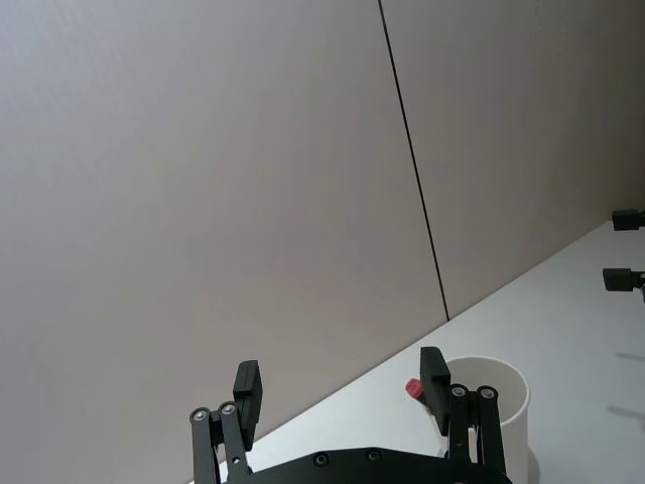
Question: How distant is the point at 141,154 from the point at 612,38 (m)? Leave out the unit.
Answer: 0.852

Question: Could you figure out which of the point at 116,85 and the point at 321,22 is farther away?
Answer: point at 321,22

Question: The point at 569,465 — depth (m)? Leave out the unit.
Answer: 0.381

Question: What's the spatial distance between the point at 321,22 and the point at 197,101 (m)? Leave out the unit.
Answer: 0.184

